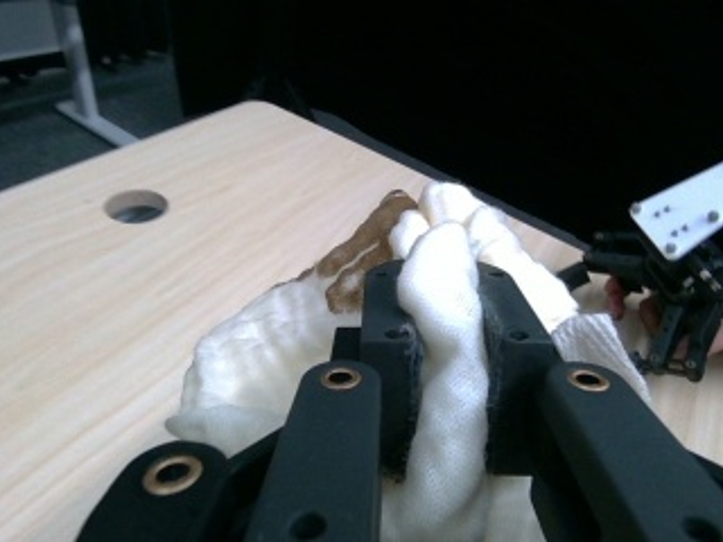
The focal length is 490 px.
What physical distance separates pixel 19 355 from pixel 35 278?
0.068m

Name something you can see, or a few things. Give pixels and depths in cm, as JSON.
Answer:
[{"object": "cloth", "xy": [443, 339], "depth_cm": 8.4}]

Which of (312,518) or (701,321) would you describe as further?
(701,321)

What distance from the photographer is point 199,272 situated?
0.382 metres

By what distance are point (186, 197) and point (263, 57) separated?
1136 mm

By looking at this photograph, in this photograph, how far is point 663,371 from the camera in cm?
33.4

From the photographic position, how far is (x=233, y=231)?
0.425 m

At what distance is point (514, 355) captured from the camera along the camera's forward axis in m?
0.077

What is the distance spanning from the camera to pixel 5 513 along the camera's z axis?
0.243 meters

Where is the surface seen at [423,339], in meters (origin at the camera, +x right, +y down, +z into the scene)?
(0.011, 0.012, 0.087)

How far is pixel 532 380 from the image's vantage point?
0.255ft

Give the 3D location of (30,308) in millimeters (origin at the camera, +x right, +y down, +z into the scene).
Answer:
(-218, 25, 333)

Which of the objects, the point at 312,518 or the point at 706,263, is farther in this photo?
the point at 706,263

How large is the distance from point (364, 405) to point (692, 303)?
352 mm

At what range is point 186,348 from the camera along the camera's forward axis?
328 millimetres

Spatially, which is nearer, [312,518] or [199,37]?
[312,518]

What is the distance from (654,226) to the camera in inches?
12.58

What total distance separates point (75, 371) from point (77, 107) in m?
1.675
